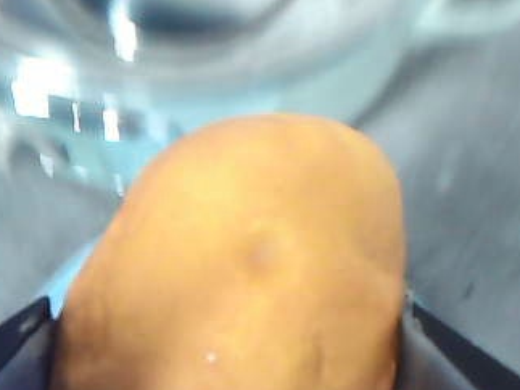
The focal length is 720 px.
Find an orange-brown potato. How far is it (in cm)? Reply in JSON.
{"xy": [226, 368], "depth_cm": 9.8}
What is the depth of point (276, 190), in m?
0.11
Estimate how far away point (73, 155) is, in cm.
27.4
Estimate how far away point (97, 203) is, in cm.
35.2
